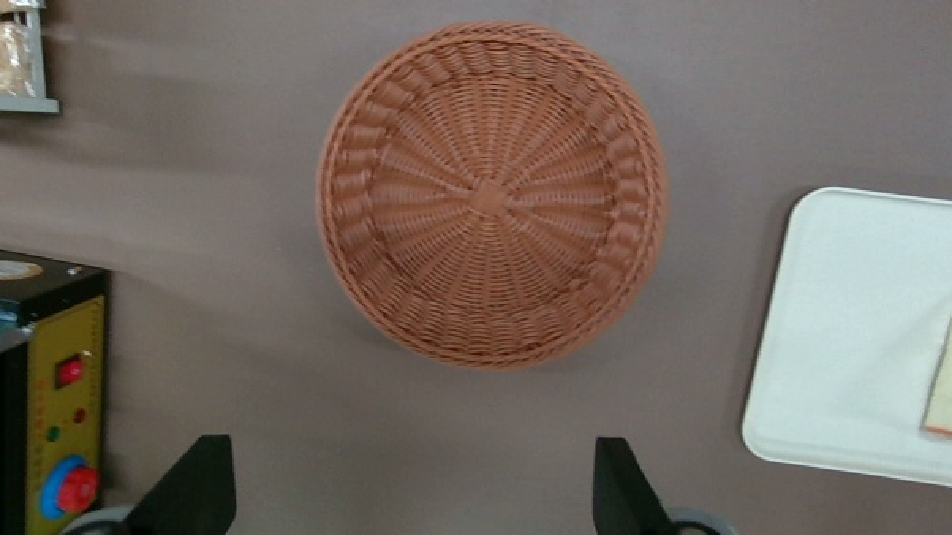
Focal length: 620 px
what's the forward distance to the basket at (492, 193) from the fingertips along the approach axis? 400 millimetres
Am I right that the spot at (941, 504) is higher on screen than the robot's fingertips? no
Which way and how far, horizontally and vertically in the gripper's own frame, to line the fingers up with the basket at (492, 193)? 40 millimetres right, then 36 millimetres up
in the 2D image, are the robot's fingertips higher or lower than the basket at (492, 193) lower
